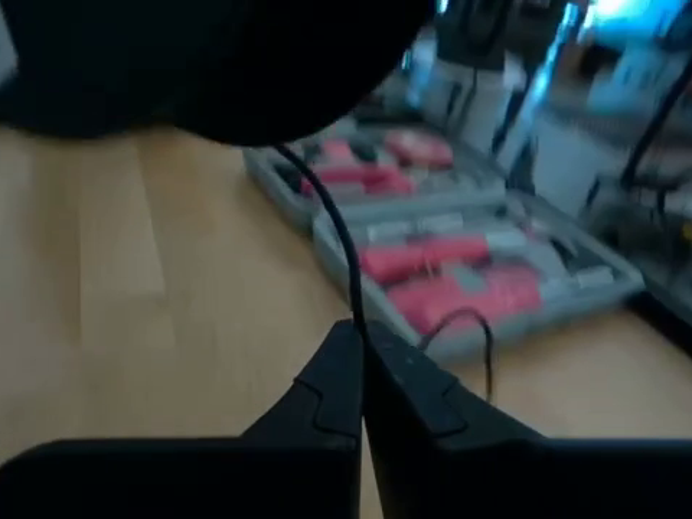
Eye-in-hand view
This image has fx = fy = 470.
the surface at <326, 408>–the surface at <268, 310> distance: 19.7 centimetres
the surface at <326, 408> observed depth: 6.6 centimetres
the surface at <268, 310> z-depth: 25.9 centimetres
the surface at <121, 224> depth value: 29.3 centimetres
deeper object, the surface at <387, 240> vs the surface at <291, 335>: The surface at <387, 240>
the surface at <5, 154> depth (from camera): 32.8 centimetres
